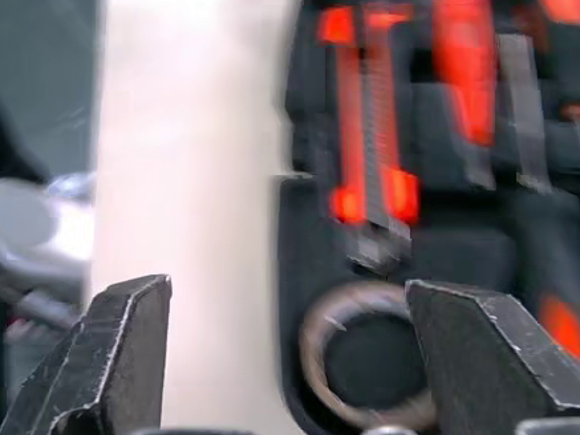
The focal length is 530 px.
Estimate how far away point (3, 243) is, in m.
0.436
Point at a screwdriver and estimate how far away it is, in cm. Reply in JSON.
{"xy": [463, 29], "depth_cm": 22.3}
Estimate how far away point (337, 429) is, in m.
0.172
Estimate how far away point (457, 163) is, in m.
0.201
